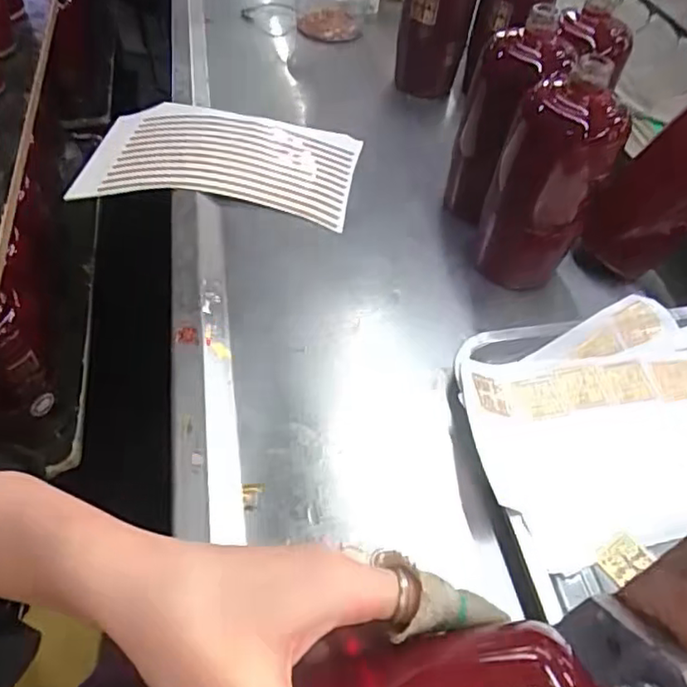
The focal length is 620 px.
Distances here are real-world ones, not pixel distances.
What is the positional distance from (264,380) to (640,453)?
277mm

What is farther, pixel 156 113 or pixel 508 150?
pixel 156 113

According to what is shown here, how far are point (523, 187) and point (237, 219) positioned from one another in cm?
25.8

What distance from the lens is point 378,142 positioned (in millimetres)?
705

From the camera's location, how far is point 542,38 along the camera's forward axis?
0.506 meters

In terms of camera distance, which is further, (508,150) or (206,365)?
(508,150)

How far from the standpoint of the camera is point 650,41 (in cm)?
87.6

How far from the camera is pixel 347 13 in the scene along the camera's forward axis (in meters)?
0.869

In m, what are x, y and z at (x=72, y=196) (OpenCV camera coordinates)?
(-0.259, -0.141, 0.578)

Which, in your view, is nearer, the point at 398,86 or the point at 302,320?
the point at 302,320

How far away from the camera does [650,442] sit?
464mm

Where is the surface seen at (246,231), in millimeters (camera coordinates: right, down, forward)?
(-91, -105, 572)

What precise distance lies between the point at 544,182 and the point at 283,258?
22.7 centimetres

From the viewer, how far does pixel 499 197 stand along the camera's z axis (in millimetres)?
537

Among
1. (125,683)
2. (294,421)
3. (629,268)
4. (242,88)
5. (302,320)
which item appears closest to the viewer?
(125,683)

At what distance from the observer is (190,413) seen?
0.436 metres

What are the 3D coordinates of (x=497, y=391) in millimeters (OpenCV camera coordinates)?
(113, 34, 464)

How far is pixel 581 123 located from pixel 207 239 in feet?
1.039

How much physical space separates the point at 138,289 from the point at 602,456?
0.447 m

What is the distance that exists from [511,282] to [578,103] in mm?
160

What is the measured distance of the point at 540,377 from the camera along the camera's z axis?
48.2cm

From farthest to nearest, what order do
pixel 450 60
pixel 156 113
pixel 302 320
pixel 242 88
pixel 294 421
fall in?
pixel 242 88
pixel 450 60
pixel 156 113
pixel 302 320
pixel 294 421

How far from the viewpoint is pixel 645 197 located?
0.546 metres
